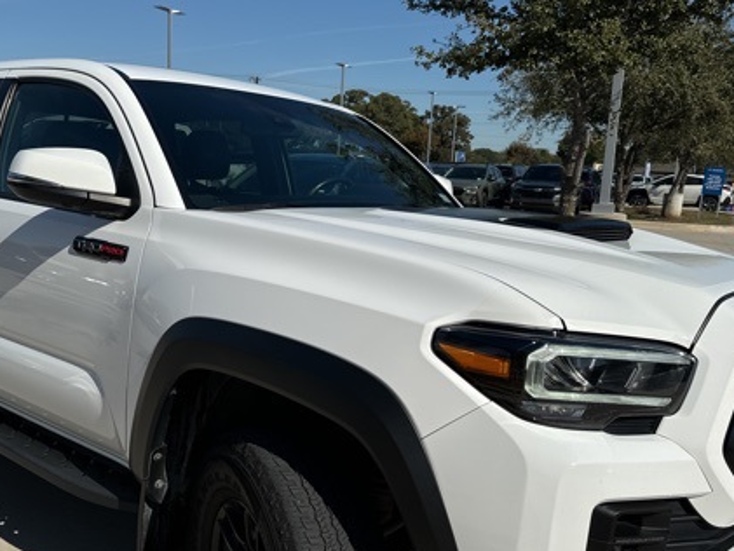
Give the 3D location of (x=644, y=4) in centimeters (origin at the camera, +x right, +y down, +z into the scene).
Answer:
(430, -421, 1417)

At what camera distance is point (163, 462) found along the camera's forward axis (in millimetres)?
2477

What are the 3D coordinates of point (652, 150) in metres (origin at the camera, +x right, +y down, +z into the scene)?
(9.38, -4.09, 29.82)

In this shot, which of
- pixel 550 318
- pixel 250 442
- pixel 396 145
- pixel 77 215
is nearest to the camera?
pixel 550 318

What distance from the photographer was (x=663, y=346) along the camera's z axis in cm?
190

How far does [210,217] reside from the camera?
8.13 ft

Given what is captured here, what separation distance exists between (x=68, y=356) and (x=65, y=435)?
356mm

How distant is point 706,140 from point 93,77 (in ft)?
83.9

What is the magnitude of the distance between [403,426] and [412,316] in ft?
0.78

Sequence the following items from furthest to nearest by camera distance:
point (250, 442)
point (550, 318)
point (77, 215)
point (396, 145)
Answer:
point (396, 145) > point (77, 215) > point (250, 442) > point (550, 318)

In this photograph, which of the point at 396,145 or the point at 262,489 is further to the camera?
the point at 396,145

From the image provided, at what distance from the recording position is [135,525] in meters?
3.71

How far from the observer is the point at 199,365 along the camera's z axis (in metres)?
2.26

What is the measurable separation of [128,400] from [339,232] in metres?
0.83

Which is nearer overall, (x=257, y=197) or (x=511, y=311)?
(x=511, y=311)

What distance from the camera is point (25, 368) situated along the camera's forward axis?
2924 millimetres

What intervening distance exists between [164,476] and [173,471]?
29mm

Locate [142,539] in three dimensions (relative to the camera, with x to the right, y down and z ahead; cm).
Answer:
(-65, 77, 247)

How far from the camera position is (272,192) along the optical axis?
303cm

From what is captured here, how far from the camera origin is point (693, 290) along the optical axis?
2053 mm

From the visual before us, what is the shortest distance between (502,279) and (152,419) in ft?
3.56

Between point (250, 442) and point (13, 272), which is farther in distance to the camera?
point (13, 272)

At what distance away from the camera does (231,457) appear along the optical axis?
221 cm
